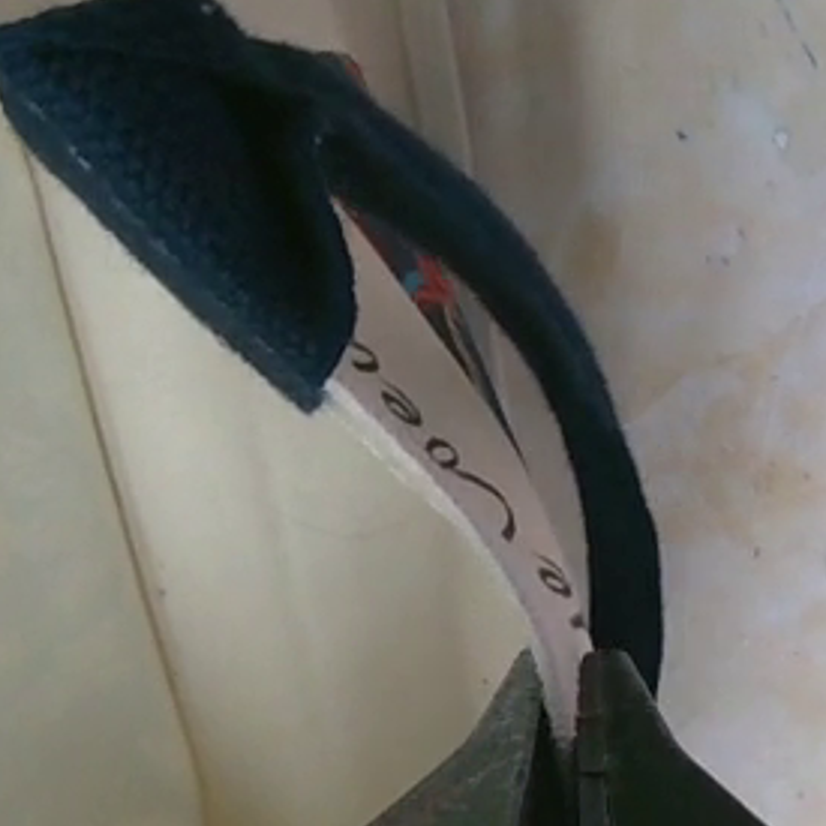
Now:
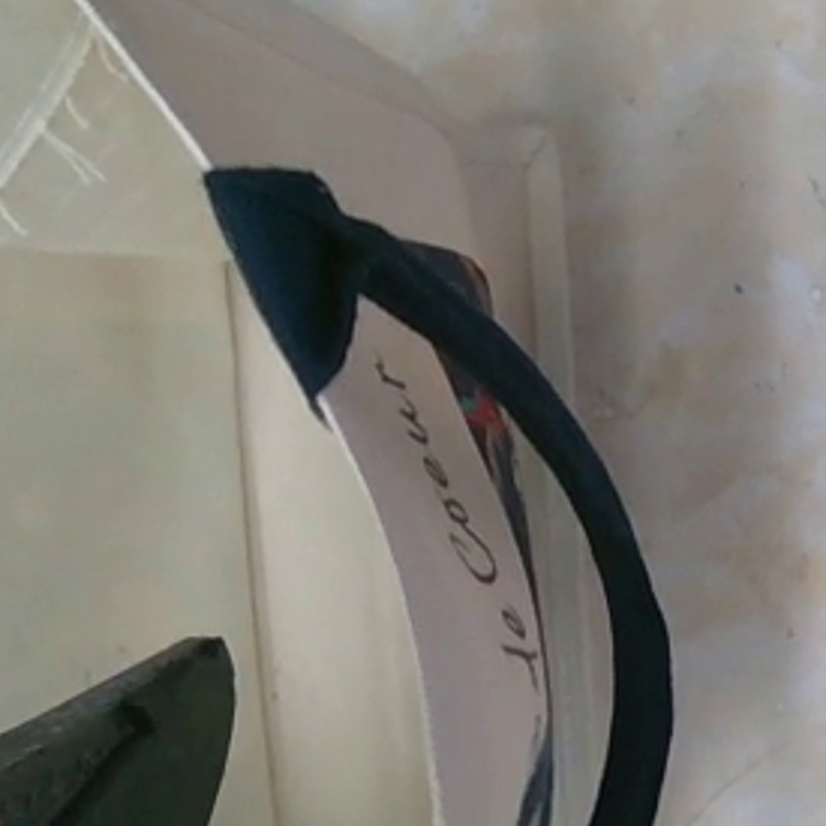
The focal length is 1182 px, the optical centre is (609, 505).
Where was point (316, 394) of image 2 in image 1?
moved
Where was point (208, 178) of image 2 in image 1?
moved
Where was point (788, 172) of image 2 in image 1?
out of view
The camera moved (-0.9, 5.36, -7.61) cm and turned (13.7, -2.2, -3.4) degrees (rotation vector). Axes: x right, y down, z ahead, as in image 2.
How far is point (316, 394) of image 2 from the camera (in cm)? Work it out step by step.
Match in image 1: it moved, so can't triangulate
Estimated depth ≈ 17.4 cm
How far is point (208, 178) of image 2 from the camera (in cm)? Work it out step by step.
Match in image 1: it moved, so can't triangulate
Estimated depth ≈ 17.1 cm
